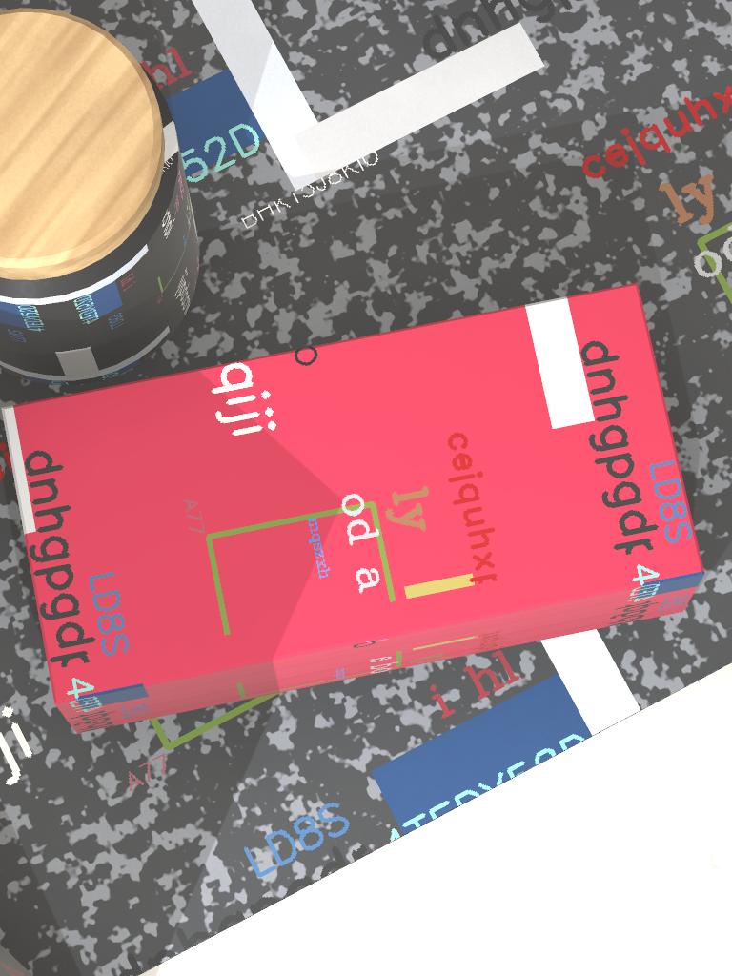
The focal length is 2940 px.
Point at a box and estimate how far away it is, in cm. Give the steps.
Position in the image: (352, 508)
Endpoints: (31, 572), (674, 443)
Size in the image = sqrt((674 - 31)^2 + (572 - 443)^2) = 656 px
Actual size: about 18.3 cm
Depth = focal length * actual size / size in the image = 2940 * 18.3 / 656 = 82.0 cm
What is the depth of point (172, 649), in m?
0.809
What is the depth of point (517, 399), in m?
0.824
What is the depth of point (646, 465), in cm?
82.0
